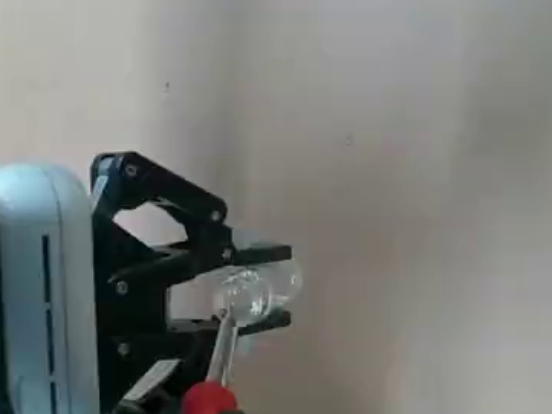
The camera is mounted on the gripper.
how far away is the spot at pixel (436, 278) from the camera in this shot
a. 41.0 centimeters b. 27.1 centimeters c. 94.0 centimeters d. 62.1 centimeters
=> a
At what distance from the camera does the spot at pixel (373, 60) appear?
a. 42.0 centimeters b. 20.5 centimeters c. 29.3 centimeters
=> a
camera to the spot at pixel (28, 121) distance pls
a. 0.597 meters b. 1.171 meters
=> a
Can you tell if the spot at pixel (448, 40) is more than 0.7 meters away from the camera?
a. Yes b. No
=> b
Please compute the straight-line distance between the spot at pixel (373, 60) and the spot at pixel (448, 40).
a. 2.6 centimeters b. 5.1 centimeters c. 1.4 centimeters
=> b
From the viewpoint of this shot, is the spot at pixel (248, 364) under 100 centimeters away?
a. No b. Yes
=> b
